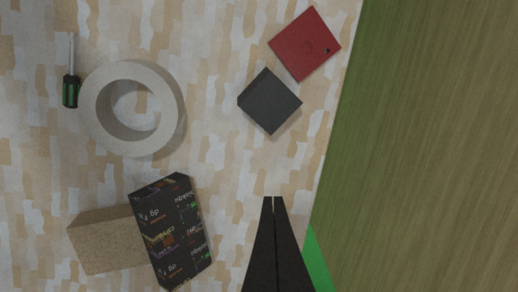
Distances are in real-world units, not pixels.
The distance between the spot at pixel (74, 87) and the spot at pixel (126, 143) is 9.7 centimeters.
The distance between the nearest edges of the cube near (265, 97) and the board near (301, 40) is 1.3 centimeters.
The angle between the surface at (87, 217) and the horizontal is 90 degrees.
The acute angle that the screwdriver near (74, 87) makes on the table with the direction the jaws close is 78 degrees.
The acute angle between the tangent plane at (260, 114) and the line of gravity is 90 degrees.
